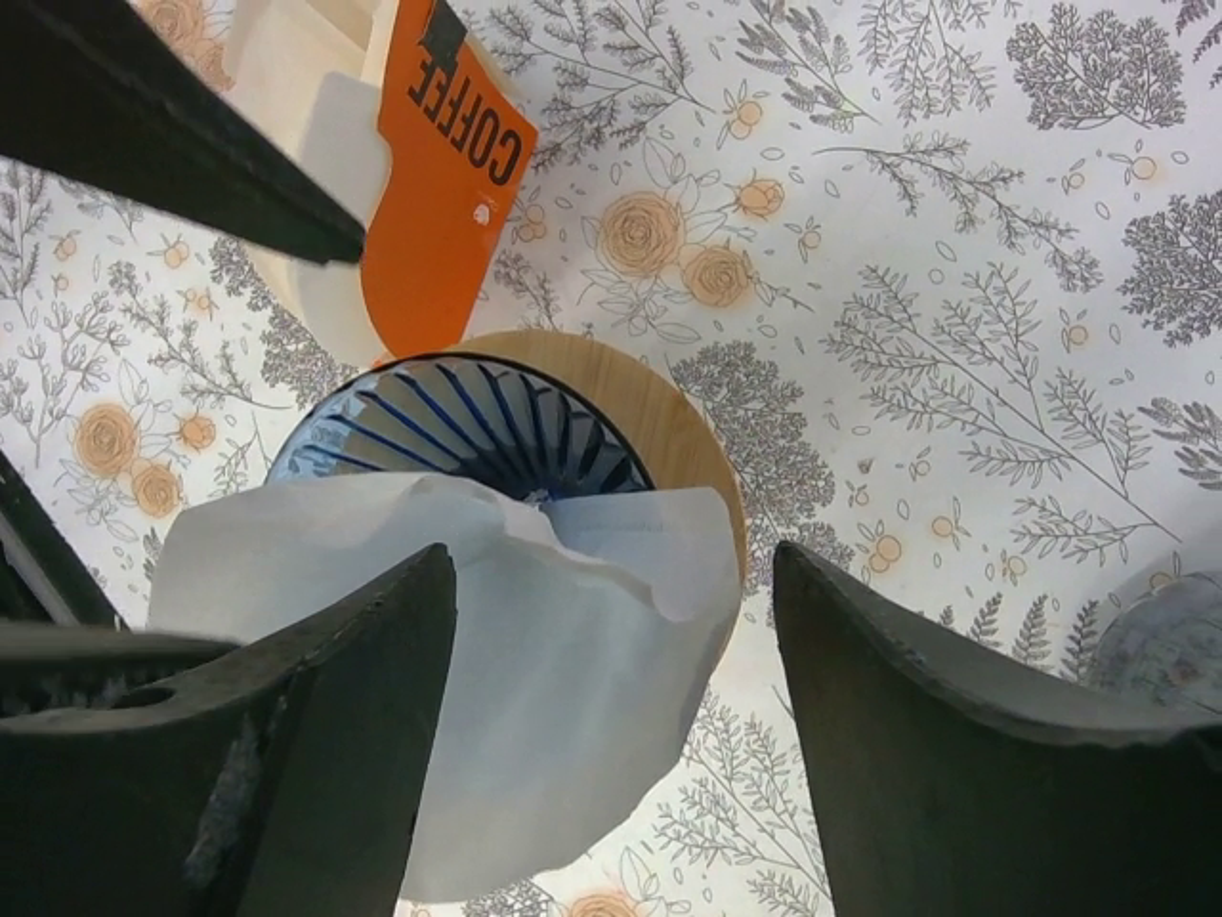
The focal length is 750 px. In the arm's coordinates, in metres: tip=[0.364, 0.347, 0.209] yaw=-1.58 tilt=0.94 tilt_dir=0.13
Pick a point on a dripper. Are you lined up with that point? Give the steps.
Dripper: pixel (480, 409)
Going straight down, the gripper lands at: (609, 564)
Gap right in the image ~ -0.028 m
Gap up in the image ~ 0.032 m
Image right, in the arm's axes = (cos(yaw), sin(yaw)) = (cos(-1.58), sin(-1.58)) = (-0.009, -1.000)
Image up, in the arm's axes = (-sin(yaw), cos(yaw)) = (1.000, -0.009)
Move = gap right * image right + gap up * image up = -0.028 * (-0.009, -1.000) + 0.032 * (1.000, -0.009) = (0.032, 0.028) m
New position = tip + move = (0.364, 0.347) + (0.032, 0.028) = (0.396, 0.375) m
Length of the move = sqrt(0.032**2 + 0.028**2) = 0.043 m
Lined up (within 0.02 m)? 0.043 >= 0.02, so no
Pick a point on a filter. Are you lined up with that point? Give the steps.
Filter: pixel (556, 669)
Going straight down, the gripper lands at: (609, 564)
Gap right in the image ~ -0.007 m
Gap up in the image ~ -0.017 m
Image right, in the arm's axes = (cos(yaw), sin(yaw)) = (cos(-1.58), sin(-1.58)) = (-0.009, -1.000)
Image up, in the arm's axes = (-sin(yaw), cos(yaw)) = (1.000, -0.009)
Move = gap right * image right + gap up * image up = -0.007 * (-0.009, -1.000) + (-0.017) * (1.000, -0.009) = (-0.017, 0.007) m
New position = tip + move = (0.364, 0.347) + (-0.017, 0.007) = (0.347, 0.354) m
Length of the move = sqrt((-0.017)**2 + 0.007**2) = 0.018 m
Lined up (within 0.02 m)? 0.018 < 0.02, so yes
